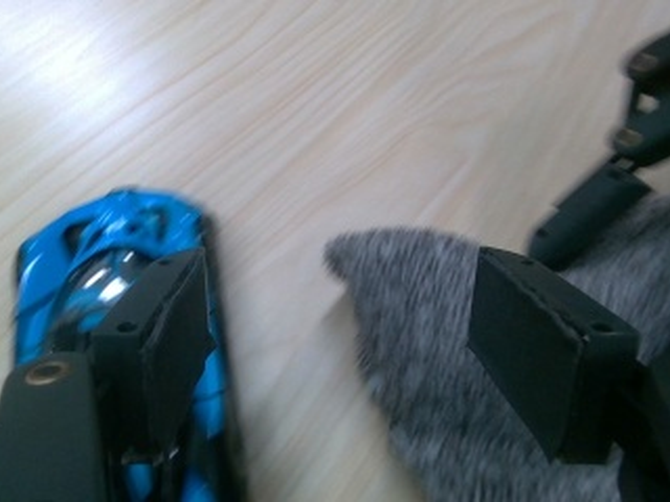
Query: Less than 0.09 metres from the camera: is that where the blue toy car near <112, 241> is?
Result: No.
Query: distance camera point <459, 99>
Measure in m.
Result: Its depth is about 0.23 metres.
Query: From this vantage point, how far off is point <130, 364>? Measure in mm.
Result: 67 millimetres from the camera.
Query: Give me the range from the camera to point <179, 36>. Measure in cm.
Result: Approximately 23 centimetres.
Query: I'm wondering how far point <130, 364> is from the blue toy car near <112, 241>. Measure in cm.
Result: 10 centimetres
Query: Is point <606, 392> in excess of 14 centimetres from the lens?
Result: No.
